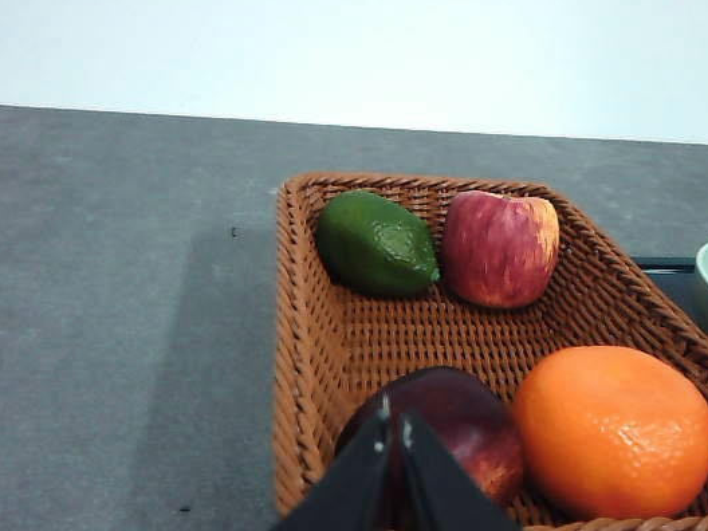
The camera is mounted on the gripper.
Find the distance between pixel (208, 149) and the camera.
61.3 cm.

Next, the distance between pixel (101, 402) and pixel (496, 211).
22.5 cm.

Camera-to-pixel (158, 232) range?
45.2 cm.

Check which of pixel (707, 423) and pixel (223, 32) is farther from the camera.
Pixel (223, 32).

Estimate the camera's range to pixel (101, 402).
30.0 cm.

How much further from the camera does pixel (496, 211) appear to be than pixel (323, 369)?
7.7 cm.

